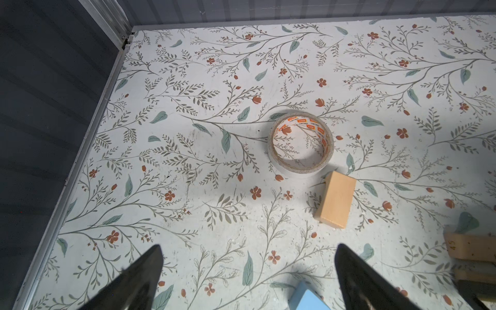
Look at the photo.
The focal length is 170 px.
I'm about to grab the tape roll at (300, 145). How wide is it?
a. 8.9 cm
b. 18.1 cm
a.
